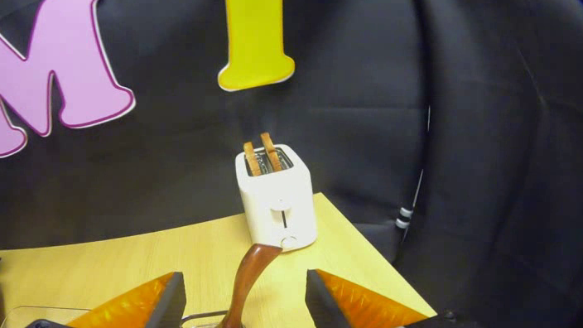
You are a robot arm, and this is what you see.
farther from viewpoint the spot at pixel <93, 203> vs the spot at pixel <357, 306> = the spot at pixel <93, 203>
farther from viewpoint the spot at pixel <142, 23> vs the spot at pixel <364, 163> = the spot at pixel <364, 163>
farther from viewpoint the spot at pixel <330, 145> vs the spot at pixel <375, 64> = the spot at pixel <330, 145>
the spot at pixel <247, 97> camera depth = 0.490 m
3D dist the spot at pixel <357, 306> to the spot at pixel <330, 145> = 0.516 m
